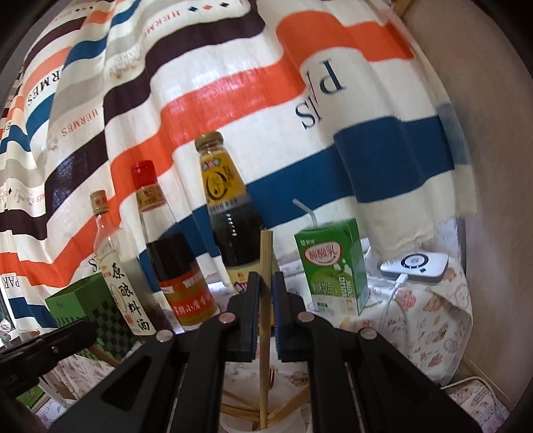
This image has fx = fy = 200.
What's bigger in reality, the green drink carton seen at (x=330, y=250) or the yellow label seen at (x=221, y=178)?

green drink carton

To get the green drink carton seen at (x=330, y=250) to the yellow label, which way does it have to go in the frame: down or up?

up

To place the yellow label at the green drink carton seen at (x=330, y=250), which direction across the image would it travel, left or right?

right

